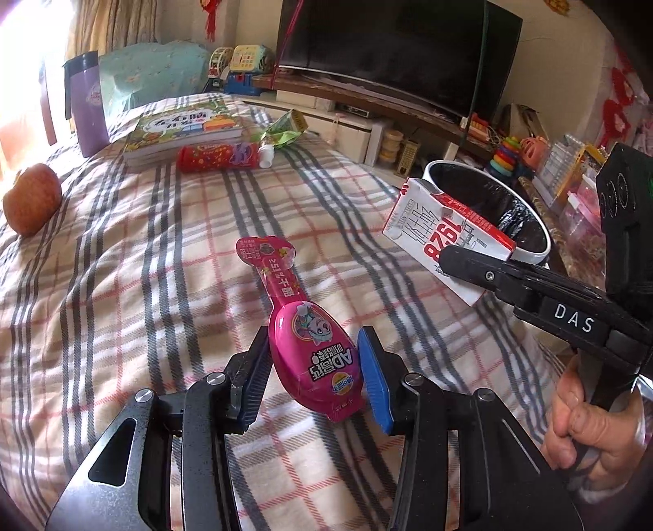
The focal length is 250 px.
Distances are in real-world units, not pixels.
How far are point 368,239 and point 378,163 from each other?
42.79 inches

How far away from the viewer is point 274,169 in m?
0.26

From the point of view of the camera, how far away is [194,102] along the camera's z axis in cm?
41.7

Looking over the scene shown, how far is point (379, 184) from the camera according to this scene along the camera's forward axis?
260 mm

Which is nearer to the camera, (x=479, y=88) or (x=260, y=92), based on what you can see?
(x=479, y=88)

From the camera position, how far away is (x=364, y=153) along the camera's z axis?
3.632ft

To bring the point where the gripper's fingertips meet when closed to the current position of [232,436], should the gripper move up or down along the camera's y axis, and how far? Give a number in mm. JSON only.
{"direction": "down", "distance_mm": 49}

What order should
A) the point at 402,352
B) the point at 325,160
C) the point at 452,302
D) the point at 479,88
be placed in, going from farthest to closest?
1. the point at 479,88
2. the point at 325,160
3. the point at 452,302
4. the point at 402,352

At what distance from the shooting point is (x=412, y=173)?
1.13 meters

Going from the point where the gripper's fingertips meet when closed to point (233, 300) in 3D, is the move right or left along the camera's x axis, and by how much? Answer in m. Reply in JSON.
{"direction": "left", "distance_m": 0.049}

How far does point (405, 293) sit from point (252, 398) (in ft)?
0.43

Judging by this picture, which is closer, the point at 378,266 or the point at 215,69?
the point at 378,266

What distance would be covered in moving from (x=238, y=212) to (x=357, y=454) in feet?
0.64

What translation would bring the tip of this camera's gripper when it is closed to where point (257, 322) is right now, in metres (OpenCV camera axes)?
(-0.033, -0.003, 0.013)

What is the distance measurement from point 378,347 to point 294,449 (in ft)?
0.22

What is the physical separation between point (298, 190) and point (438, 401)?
0.21 metres

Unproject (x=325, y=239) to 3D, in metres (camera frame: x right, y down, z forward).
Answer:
(0.009, -0.022, 0.195)

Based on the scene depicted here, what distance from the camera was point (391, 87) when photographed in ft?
3.18

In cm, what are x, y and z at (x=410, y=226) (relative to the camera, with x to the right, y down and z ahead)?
(6.4, -2.8, 15.7)

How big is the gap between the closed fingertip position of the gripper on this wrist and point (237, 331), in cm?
4.5

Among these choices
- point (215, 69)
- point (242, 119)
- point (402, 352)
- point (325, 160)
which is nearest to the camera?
point (402, 352)

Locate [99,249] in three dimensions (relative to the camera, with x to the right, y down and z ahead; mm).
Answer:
(-182, -16, 155)

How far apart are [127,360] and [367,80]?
139.5 cm

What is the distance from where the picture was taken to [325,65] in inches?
40.94

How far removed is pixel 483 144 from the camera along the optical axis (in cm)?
82.7

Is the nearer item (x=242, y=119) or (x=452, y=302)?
(x=452, y=302)

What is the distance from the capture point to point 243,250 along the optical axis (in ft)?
0.44
